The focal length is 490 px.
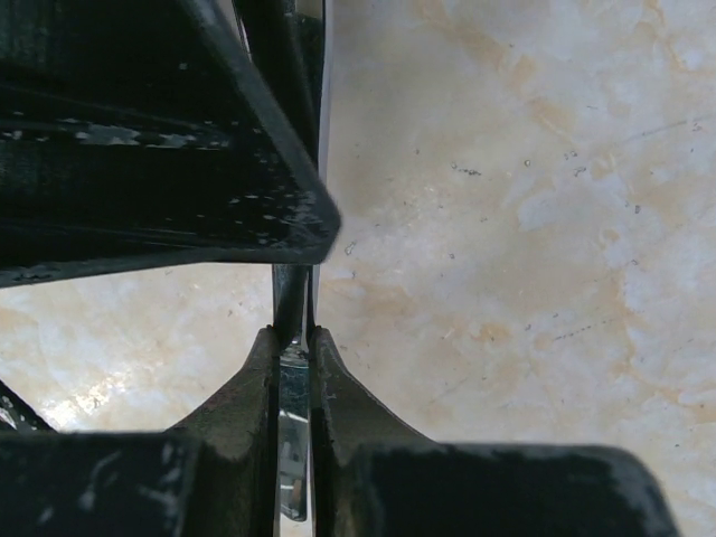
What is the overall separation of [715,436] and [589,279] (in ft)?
0.369

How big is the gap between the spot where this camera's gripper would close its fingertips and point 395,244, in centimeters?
6.3

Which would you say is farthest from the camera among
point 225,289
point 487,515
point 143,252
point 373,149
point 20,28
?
point 225,289

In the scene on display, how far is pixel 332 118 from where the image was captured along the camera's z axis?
0.171m

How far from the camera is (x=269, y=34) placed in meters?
0.093

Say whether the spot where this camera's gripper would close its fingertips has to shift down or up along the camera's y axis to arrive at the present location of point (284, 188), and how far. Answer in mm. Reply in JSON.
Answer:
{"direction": "up", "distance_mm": 37}

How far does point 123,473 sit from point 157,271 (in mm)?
177

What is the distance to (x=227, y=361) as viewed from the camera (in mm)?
214

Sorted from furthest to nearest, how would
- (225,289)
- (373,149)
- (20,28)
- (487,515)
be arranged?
(225,289) → (373,149) → (20,28) → (487,515)

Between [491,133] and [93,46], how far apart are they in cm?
14.0

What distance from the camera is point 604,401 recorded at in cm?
23.0

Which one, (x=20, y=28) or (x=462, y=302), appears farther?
(x=462, y=302)

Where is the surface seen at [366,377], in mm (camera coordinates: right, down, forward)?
(3, 49, 220)

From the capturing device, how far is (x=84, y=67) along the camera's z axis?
0.065 metres

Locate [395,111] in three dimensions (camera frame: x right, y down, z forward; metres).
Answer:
(0.013, -0.055, 0.171)

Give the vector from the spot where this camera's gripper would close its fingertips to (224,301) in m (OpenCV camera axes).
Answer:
(-0.039, -0.008, 0.053)

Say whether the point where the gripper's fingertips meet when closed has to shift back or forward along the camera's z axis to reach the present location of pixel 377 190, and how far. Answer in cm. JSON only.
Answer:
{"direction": "forward", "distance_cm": 3.5}

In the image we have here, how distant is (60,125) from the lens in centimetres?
6.7

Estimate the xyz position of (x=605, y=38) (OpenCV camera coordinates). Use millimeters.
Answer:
(80, -75, 164)

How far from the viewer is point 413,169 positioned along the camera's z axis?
180 millimetres

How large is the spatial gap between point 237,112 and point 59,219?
0.034 meters

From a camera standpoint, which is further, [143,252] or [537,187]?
[537,187]

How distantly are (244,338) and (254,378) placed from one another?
0.373ft

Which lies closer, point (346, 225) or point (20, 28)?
point (20, 28)

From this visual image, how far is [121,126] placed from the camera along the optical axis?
0.072m

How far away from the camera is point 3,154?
66 millimetres

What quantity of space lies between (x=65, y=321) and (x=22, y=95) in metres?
0.168
